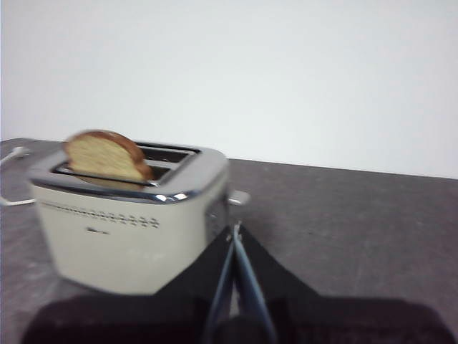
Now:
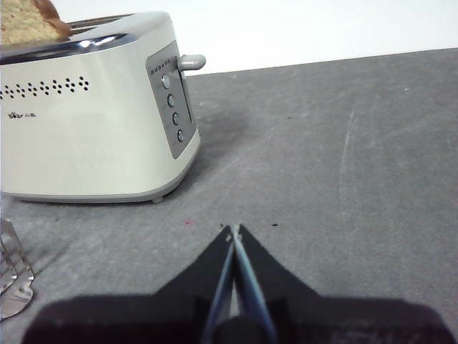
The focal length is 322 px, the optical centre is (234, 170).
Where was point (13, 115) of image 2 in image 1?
[90, 229]
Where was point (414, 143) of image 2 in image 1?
[418, 293]
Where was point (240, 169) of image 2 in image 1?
hidden
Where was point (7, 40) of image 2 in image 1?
[101, 171]
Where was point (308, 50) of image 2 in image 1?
[335, 157]
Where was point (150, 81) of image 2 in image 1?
[204, 221]
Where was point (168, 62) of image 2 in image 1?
[219, 201]
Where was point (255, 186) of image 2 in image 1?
hidden
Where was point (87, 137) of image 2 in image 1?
[146, 257]
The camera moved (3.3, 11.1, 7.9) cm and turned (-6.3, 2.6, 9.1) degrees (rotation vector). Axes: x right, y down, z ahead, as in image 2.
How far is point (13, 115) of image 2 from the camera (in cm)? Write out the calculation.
Match in image 1: (90, 229)
Lens distortion: small
With the camera's turn undone = (90, 229) rotated by (6.3, -2.6, -9.1) degrees = (83, 217)
Shift in y = 217 − 115 = 102 px
Pixels from centre = 217 − 170 = 47 px
Depth = (focal length × move down − pixels from centre × move ahead) ÷ shift = (322 × 11.1 − 47 × 7.9) ÷ 102 = (3574.2 − 371.3) ÷ 102 = 3202.9 ÷ 102 = 31.4 cm
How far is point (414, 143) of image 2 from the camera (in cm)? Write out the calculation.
Match in image 1: (418, 293)
Lens distortion: small
With the camera's turn undone = (418, 293) rotated by (6.3, -2.6, -9.1) degrees = (407, 224)
Shift in y = 224 − 143 = 81 px
Pixels from centre = 224 − 170 = 54 px
Depth = (focal length × move down − pixels from centre × move ahead) ÷ shift = (322 × 11.1 − 54 × 7.9) ÷ 81 = (3574.2 − 426.6) ÷ 81 = 3147.6 ÷ 81 = 38.9 cm
